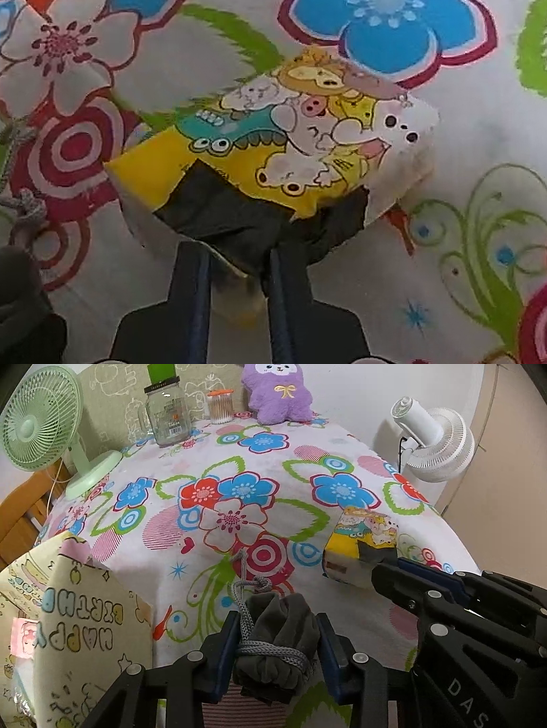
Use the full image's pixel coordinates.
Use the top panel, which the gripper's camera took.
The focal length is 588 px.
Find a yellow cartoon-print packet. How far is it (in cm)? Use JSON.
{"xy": [299, 147], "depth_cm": 13.7}
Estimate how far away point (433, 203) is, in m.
0.159
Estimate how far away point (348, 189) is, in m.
0.130
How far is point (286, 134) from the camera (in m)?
0.140
